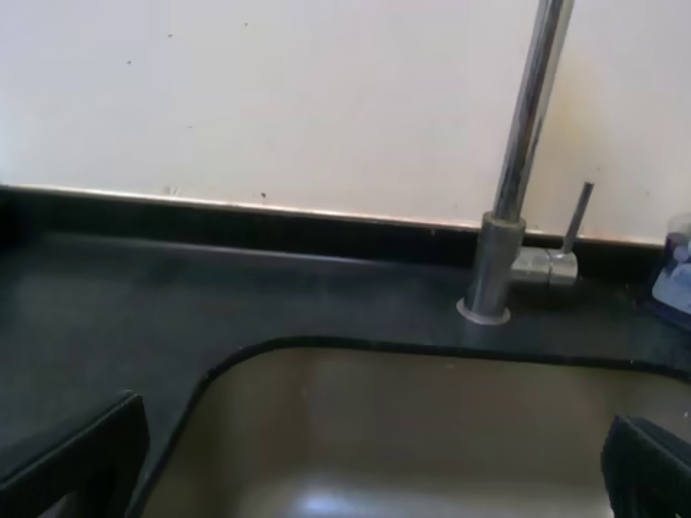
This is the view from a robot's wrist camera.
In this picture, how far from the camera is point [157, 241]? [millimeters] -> 514 millimeters
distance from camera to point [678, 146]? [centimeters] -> 45.8 centimeters
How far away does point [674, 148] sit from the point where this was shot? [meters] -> 0.459 meters
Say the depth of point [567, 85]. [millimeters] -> 440 millimeters
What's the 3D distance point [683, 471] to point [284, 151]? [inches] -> 17.6 inches
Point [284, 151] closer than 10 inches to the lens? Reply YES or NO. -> NO
